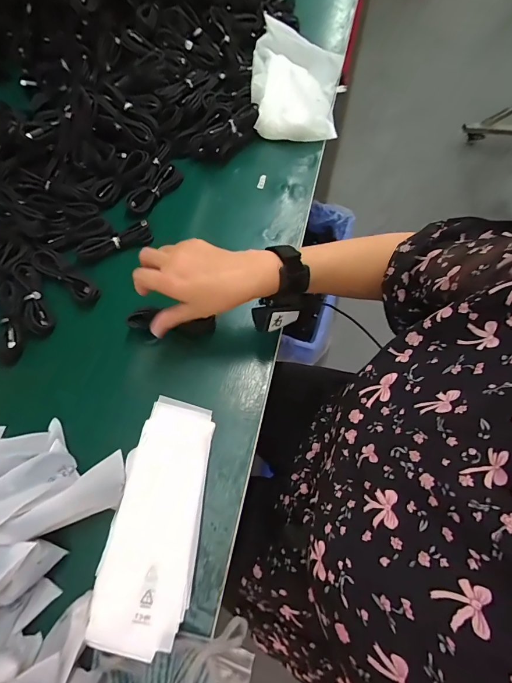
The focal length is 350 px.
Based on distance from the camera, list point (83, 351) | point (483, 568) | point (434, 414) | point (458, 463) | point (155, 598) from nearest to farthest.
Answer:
point (483, 568)
point (458, 463)
point (434, 414)
point (155, 598)
point (83, 351)

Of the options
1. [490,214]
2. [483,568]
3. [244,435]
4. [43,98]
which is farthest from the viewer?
[490,214]

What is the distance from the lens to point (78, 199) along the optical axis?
1.685 feet

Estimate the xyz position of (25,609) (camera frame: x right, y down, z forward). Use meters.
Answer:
(-0.221, 0.255, 0.330)

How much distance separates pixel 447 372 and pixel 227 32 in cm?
72.1

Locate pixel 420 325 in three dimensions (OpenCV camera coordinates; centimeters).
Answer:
(13.5, -1.3, 29.1)

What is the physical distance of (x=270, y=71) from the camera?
604mm

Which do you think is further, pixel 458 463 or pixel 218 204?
pixel 218 204

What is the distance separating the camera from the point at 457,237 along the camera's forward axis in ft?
1.162

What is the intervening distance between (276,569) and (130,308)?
380 mm

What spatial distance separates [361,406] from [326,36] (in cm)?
81.1

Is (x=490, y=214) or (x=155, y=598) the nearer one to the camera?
(x=155, y=598)

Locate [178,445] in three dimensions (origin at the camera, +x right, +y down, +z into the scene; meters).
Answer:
(-0.090, 0.119, 0.397)

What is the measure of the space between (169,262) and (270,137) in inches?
14.74

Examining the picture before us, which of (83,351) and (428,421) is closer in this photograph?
(428,421)

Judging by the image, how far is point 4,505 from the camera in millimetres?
328

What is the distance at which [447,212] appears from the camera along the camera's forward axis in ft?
6.225

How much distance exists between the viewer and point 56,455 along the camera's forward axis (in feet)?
1.197

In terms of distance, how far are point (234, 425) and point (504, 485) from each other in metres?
0.280

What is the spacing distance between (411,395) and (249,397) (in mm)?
210

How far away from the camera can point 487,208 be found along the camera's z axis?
5.947ft

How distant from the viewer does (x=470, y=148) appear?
1.560 metres

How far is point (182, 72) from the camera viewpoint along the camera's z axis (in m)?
0.596
